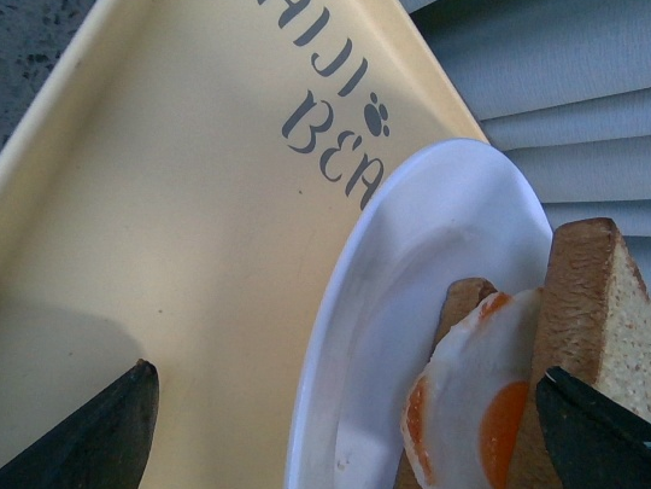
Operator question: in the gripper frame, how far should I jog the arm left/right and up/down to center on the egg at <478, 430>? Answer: Move 4.7 cm to the right and 4.4 cm down.
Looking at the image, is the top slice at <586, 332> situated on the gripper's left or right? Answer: Right, judging by the image.
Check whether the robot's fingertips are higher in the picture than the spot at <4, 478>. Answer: Yes.
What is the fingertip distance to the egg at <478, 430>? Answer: 6.9 cm away.
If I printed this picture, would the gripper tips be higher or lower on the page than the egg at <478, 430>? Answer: The gripper tips are higher in the picture.
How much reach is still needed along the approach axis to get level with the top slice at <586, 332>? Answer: About 3.9 cm.
